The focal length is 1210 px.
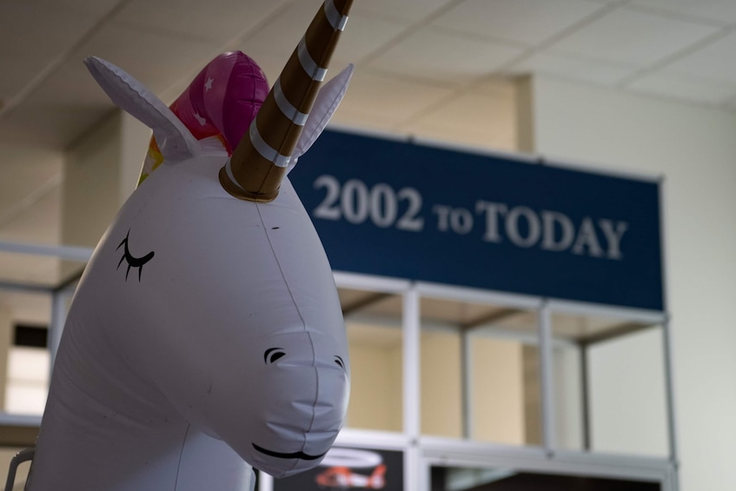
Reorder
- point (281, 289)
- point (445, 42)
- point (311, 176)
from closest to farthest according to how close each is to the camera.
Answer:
point (281, 289) < point (311, 176) < point (445, 42)

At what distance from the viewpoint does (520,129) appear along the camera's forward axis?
19.6 ft

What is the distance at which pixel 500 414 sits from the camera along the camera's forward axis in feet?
26.4

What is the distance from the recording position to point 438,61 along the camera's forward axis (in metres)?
5.76

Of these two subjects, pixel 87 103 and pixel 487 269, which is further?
pixel 87 103

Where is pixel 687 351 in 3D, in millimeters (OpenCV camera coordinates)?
(1574, 521, 6002)

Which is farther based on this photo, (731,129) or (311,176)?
(731,129)

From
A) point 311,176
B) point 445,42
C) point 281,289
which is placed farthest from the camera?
point 445,42

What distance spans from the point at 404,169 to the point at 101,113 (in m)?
2.31

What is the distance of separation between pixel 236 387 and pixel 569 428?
4.72 metres

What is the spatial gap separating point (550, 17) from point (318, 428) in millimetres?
4540

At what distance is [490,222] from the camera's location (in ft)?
15.8

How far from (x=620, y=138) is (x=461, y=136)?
1034 mm

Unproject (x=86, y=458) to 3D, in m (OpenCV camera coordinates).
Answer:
(-0.28, 0.21, 1.21)

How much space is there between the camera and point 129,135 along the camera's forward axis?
20.1 feet

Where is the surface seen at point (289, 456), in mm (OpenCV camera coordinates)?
(-65, 175, 1009)

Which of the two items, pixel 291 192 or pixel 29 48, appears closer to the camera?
pixel 291 192

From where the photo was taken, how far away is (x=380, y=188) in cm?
466

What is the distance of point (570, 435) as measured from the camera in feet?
18.2

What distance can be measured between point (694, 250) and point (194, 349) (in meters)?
5.40

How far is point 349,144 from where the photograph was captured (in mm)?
4629

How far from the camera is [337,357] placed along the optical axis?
3.40 ft

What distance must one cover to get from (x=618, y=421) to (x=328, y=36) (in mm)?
4904
